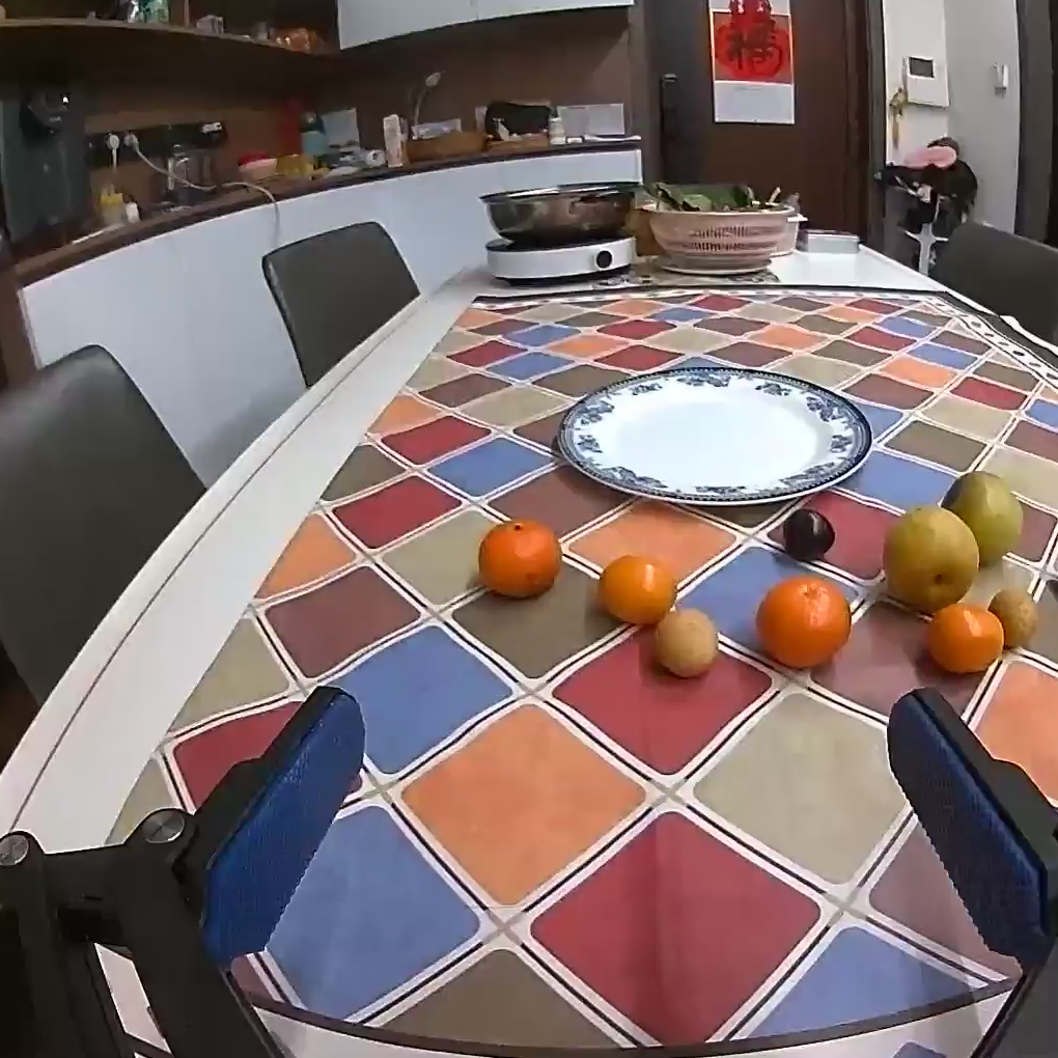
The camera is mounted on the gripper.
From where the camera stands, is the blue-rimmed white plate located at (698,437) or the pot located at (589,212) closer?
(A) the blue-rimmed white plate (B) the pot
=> (A)
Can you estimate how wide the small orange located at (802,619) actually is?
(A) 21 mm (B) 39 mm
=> (B)
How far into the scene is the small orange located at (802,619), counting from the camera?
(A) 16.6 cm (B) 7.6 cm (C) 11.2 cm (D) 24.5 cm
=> (D)
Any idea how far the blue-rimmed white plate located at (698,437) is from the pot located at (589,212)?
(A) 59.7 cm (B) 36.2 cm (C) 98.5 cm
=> (A)
